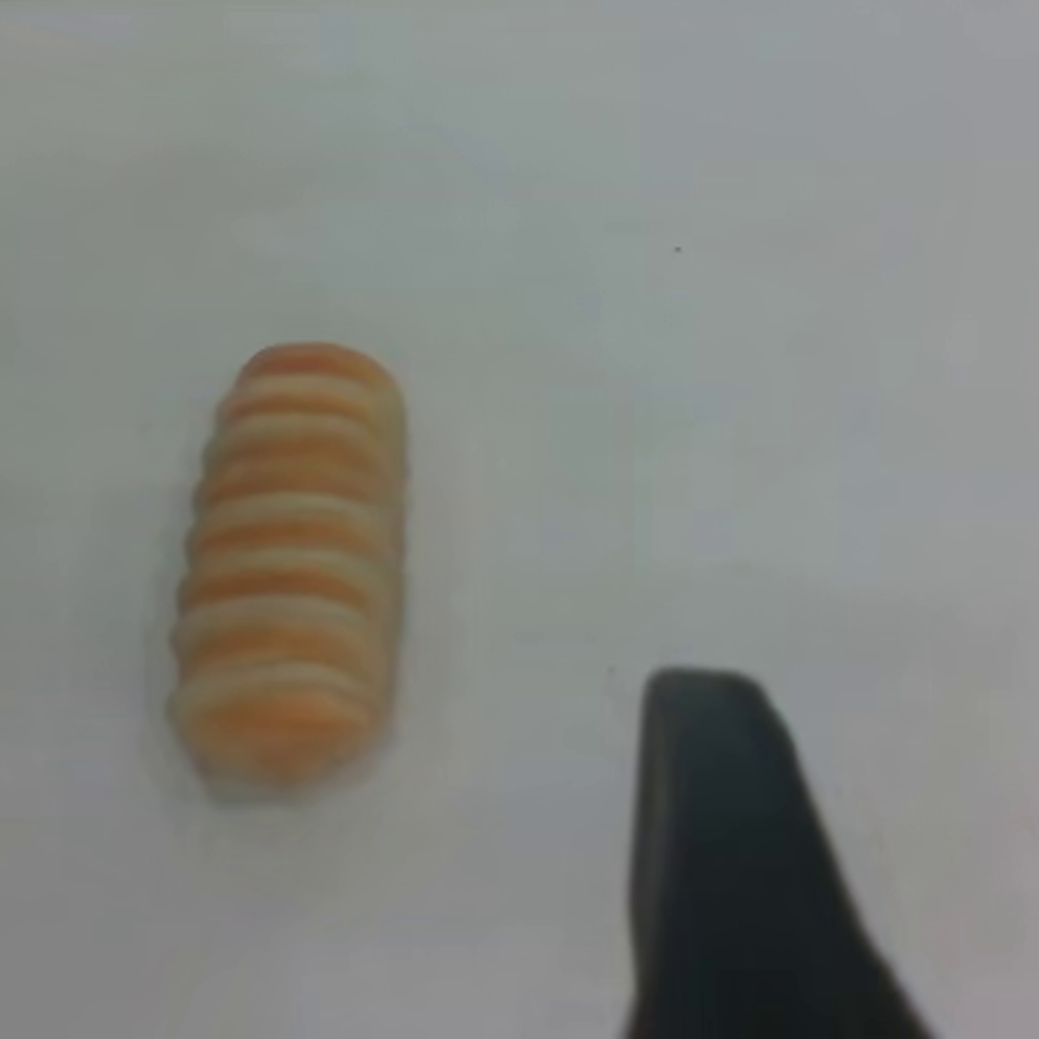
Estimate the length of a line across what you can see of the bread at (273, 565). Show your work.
True span ≈ 6.4 cm
Opposite edges: (183, 557), (403, 577)
Span in the image = √((403 − 183)² + (577 − 557)²) = 221 px
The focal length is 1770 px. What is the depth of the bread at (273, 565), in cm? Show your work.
Distance = focal length × true span ÷ span in the image = 1770 × 6.4 ÷ 221 = 51.3 cm
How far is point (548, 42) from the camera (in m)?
0.704
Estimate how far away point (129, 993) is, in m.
0.459
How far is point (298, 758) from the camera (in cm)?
47.5
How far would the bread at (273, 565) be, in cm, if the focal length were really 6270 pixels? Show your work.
Distance = focal length × true span ÷ span in the image = 6270 × 6.4 ÷ 221 = 181.6 cm
